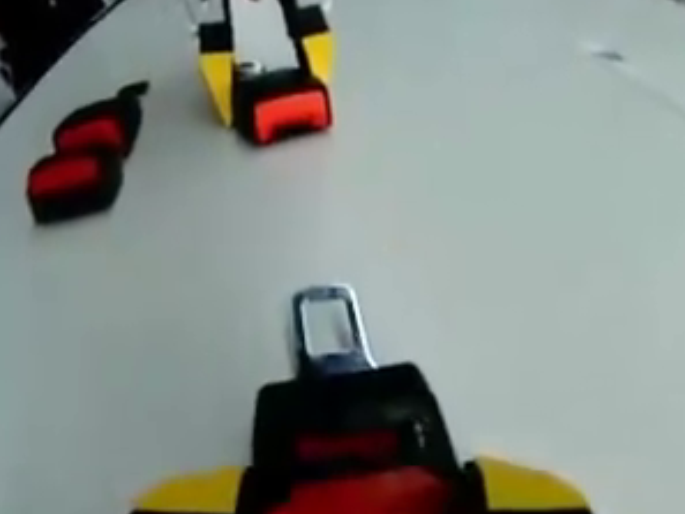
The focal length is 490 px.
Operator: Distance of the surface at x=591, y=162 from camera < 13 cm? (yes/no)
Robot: no
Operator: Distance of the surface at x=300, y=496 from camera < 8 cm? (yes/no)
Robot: no
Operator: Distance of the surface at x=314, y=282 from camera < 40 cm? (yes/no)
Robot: yes
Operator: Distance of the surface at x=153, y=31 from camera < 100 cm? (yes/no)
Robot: yes
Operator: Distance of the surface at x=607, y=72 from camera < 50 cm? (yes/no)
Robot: yes
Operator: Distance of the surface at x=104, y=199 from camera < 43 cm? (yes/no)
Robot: yes
